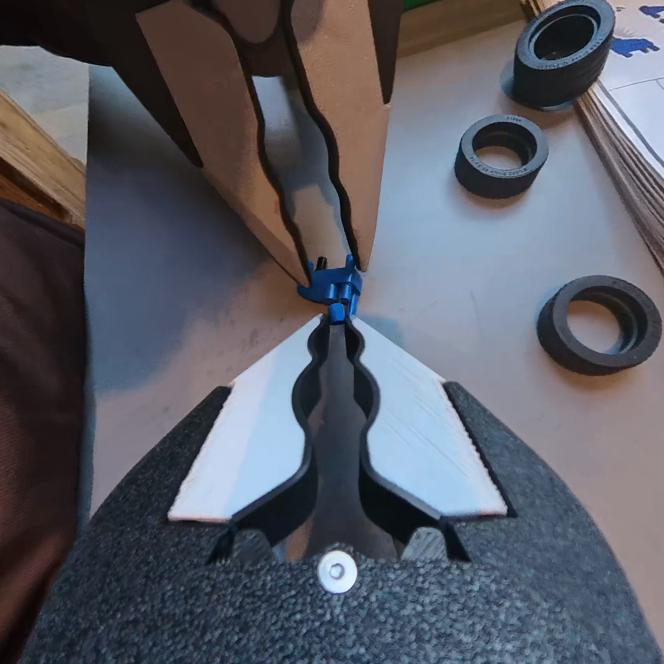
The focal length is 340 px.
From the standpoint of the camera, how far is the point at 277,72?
0.163 meters

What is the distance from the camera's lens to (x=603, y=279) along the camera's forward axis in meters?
0.145

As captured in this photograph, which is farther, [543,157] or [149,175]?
[149,175]

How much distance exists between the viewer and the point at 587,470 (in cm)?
13.2

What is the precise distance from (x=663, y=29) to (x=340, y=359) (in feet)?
0.849

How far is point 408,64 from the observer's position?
0.227 m

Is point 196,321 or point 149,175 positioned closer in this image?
point 196,321

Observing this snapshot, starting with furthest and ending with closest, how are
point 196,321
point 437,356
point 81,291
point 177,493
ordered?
point 81,291 > point 196,321 > point 437,356 > point 177,493

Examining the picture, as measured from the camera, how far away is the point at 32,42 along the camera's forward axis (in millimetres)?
211

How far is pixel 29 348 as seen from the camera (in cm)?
15.8

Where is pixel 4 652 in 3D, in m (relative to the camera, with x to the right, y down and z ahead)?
(-0.127, 0.125, 0.127)

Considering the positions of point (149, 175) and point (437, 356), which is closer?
point (437, 356)

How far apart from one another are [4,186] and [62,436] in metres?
0.721

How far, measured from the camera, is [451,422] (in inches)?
3.23

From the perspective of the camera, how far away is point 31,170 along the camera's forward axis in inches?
25.92

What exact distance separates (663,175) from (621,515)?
14.9 cm

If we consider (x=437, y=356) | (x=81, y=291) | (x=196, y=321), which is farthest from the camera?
(x=81, y=291)

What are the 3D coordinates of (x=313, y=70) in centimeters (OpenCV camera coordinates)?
(-0.5, -8.4, 11.8)

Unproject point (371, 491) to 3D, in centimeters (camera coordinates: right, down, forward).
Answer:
(0.9, 3.5, 7.0)

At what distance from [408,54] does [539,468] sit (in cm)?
26.1

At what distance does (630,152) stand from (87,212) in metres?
0.297

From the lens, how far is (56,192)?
27.63 inches
